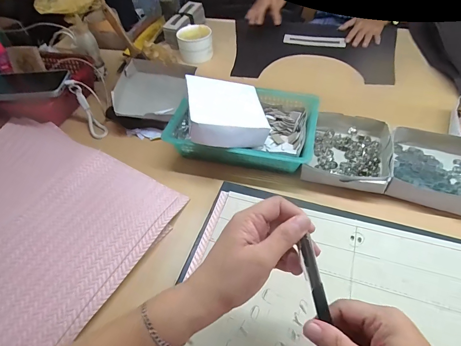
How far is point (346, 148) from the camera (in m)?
0.503
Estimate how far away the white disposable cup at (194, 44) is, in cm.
76.9
